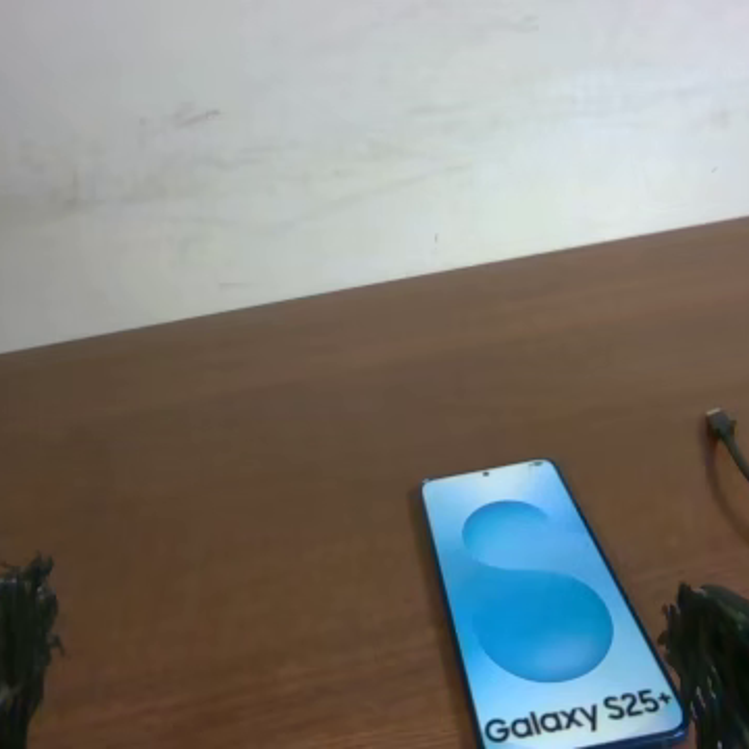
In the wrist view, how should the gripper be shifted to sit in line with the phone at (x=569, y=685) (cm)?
right: 7.5cm and down: 14.8cm
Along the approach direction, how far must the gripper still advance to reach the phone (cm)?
10.9cm
